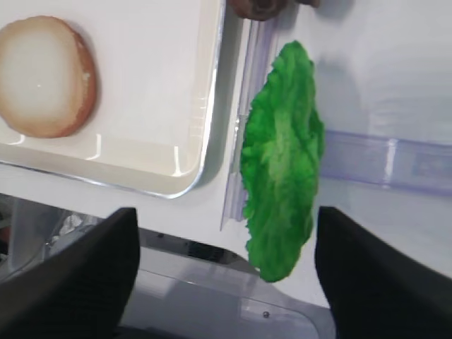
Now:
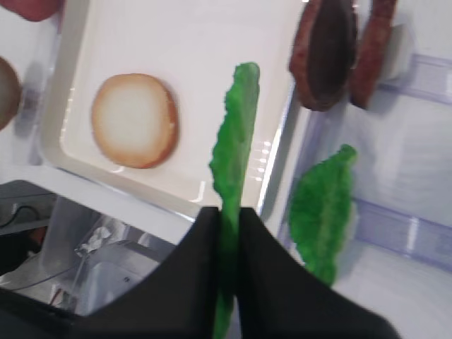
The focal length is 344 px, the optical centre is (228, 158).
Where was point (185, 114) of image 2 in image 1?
[102, 59]
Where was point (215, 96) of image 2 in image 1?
[134, 30]
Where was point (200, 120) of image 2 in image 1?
[123, 64]
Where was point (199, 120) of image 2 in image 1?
[121, 65]
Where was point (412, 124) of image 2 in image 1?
[377, 26]
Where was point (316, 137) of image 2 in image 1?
[265, 62]
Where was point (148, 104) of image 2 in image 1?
[51, 52]
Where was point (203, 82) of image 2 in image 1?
[117, 14]
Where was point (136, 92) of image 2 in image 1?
[34, 40]
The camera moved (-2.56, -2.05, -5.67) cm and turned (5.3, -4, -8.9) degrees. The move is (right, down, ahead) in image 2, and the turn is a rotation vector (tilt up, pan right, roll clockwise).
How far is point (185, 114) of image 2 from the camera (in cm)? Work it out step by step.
In image 1: (102, 59)
Lens distortion: small
Without the rotation = (102, 59) rotated by (-5.3, 4, 8.9) degrees = (145, 79)
Shift in x = 145 - 185 = -40 px
Pixels from centre = 145 - 228 = -83 px
Depth = (focal length * move right - pixels from centre * move ahead) / shift = (344 * (-2.56) - (-83) * (-5.67)) / (-40) = (-880.64 - 470.61) / (-40) = -1351.25 / (-40) = 33.8 cm
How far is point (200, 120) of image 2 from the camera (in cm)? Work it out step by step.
In image 1: (123, 64)
Lens distortion: small
Without the rotation = (123, 64) rotated by (-5.3, 4, 8.9) degrees = (163, 86)
Shift in x = 163 - 200 = -37 px
Pixels from centre = 163 - 228 = -65 px
Depth = (focal length * move right - pixels from centre * move ahead) / shift = (344 * (-2.56) - (-65) * (-5.67)) / (-37) = (-880.64 - 368.55) / (-37) = -1249.19 / (-37) = 33.8 cm
